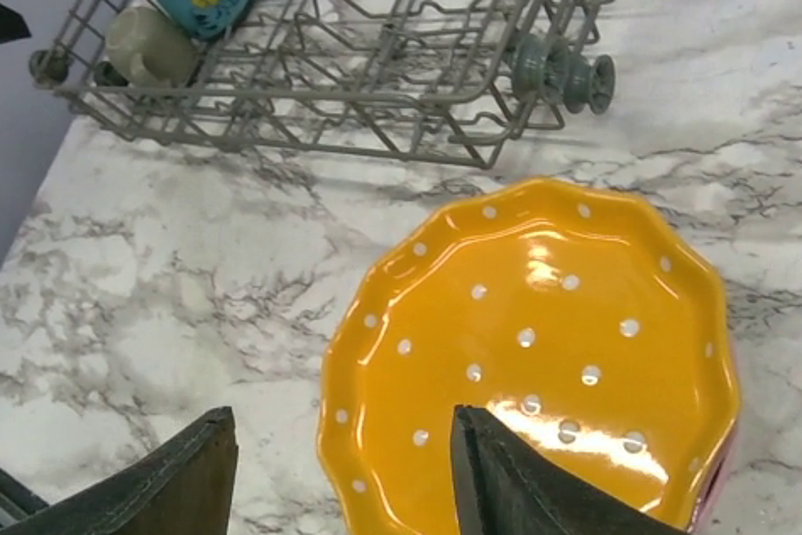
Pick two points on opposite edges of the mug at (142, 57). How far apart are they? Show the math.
Real span ≈ 6.4 cm
Edges: (123, 76), (175, 25)
Span in the image = √((175 − 123)² + (76 − 25)²) = 73 px
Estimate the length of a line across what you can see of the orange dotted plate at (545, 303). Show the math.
Real span ≈ 19.4 cm
Edges: (321, 454), (725, 309)
Span in the image = √((725 − 321)² + (454 − 309)²) = 429 px
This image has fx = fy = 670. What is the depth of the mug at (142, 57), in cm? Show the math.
Depth = focal length × real span ÷ span in the image = 670 × 6.4 ÷ 73 = 58.7 cm
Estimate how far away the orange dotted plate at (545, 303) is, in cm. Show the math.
Depth = focal length × real span ÷ span in the image = 670 × 19.4 ÷ 429 = 30.3 cm
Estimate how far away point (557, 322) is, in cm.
30.1
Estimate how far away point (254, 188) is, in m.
0.510
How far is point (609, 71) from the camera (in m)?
0.347
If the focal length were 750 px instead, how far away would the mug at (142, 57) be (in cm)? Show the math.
Depth = focal length × real span ÷ span in the image = 750 × 6.4 ÷ 73 = 65.8 cm
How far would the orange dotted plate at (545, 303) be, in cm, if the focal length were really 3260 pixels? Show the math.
Depth = focal length × real span ÷ span in the image = 3260 × 19.4 ÷ 429 = 147.4 cm
